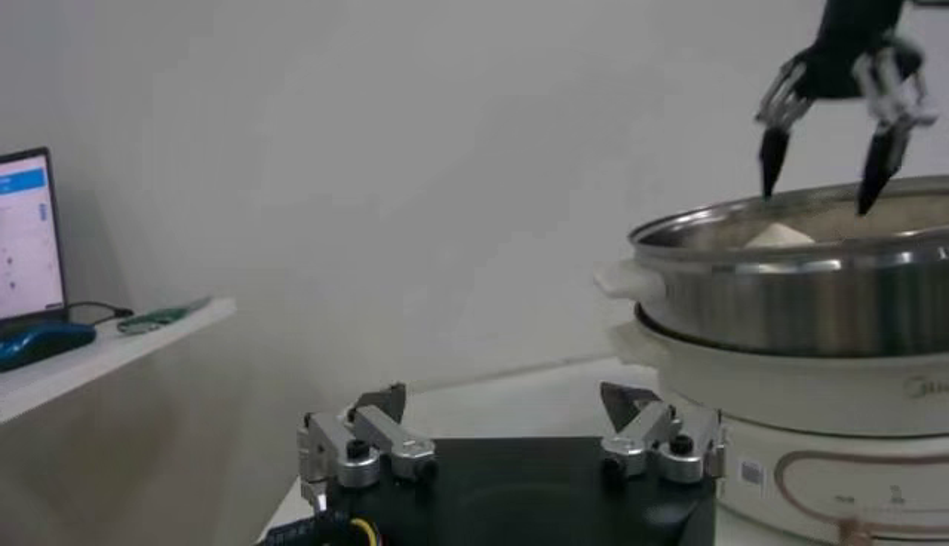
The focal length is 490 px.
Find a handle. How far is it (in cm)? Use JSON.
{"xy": [627, 281], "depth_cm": 39.5}
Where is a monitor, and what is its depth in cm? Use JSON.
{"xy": [31, 258], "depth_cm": 66.3}
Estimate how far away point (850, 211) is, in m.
0.49
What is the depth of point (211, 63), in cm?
68.8
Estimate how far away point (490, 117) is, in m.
0.69
